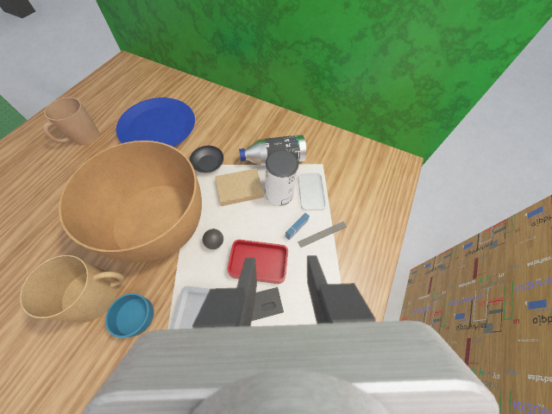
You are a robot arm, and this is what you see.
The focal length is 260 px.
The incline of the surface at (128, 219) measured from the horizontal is 0 degrees.
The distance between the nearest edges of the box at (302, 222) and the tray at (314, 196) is 1.8 cm.
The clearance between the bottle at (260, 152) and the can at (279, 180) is 4.0 cm.
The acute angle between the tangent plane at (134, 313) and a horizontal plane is 0 degrees.
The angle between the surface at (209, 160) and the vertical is 90 degrees.
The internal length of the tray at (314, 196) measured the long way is 9.4 cm.
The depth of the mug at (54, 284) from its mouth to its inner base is 8.9 cm.
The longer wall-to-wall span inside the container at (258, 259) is 10.7 cm.
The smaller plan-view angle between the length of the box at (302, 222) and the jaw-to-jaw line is 45 degrees.
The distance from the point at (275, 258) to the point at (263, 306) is 9.6 cm.
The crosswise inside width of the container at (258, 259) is 6.7 cm.
